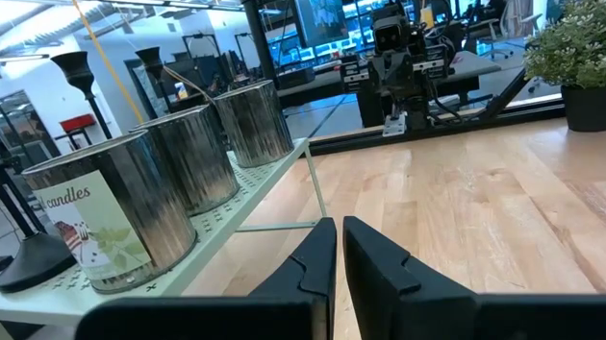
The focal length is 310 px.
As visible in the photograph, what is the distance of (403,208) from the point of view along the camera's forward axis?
456 mm

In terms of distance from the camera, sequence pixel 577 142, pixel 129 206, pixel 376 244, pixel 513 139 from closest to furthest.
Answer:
pixel 376 244 < pixel 129 206 < pixel 577 142 < pixel 513 139

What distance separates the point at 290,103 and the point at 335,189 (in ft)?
2.151

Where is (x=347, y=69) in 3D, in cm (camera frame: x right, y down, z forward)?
(8.2, -18.5, 57.2)

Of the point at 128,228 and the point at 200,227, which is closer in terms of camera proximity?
the point at 128,228

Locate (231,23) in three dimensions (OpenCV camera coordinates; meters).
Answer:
(-1.086, -2.220, 4.720)

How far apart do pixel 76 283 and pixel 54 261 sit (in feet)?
0.133

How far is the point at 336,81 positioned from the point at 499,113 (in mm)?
568

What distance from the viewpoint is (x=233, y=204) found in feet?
0.947

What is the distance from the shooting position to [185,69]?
179.87 inches

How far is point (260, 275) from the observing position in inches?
15.90

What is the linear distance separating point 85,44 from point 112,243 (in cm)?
557.9

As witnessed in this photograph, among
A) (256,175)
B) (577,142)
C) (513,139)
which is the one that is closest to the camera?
(256,175)

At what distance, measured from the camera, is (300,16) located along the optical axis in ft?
3.360

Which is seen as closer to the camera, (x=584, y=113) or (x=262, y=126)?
(x=262, y=126)

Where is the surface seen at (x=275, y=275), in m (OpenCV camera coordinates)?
(-0.006, 0.022, 0.066)

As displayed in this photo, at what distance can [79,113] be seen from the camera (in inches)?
190.31

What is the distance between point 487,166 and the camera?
1.649ft

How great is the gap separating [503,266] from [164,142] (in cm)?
34.1

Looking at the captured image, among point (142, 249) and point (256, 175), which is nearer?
point (142, 249)

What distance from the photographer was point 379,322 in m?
0.069

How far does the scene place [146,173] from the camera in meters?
0.198

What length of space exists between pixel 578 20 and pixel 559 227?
33.5 centimetres
